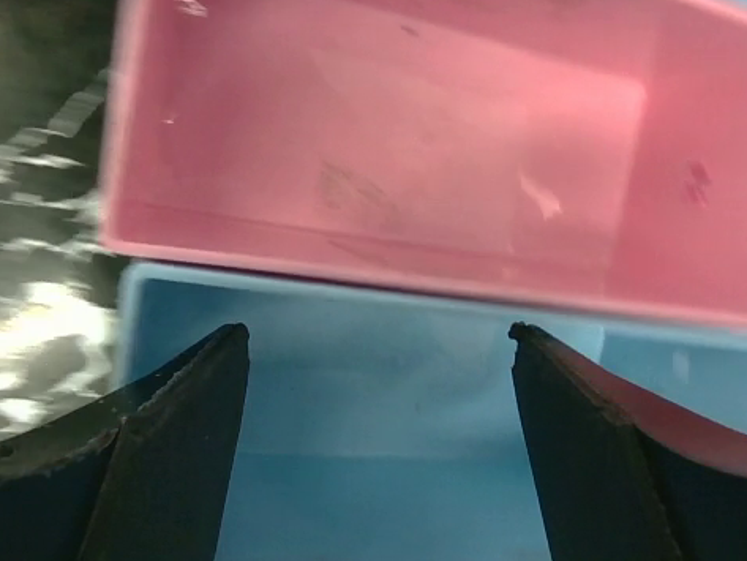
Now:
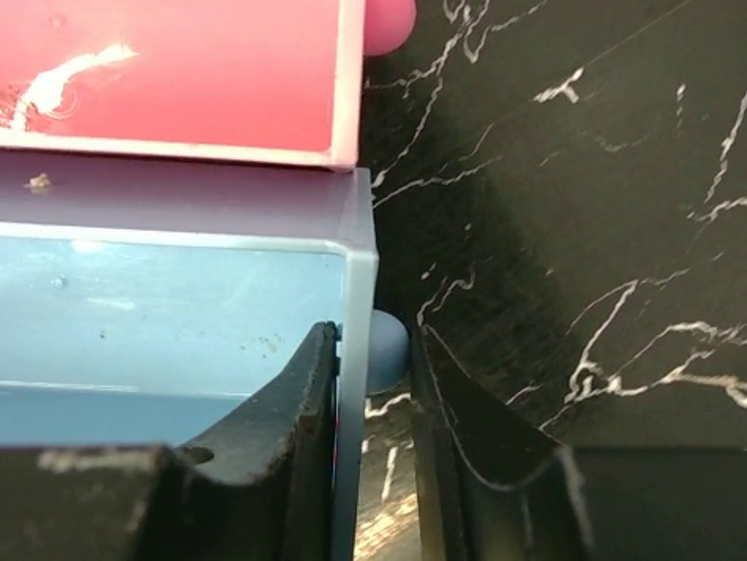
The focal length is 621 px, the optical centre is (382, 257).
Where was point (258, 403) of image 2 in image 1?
on the gripper
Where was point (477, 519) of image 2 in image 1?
on the gripper
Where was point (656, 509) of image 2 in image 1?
on the gripper
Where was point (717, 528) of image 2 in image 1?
on the gripper
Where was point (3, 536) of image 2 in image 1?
on the gripper
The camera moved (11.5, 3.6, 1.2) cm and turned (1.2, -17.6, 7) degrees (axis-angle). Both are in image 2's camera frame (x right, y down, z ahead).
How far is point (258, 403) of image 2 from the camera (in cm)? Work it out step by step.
Match in image 1: it moves with the camera, so can't triangulate
Depth by eye: about 9.7 cm
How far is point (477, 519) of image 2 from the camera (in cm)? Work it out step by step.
Match in image 1: it moves with the camera, so can't triangulate
Depth by eye: about 4.6 cm
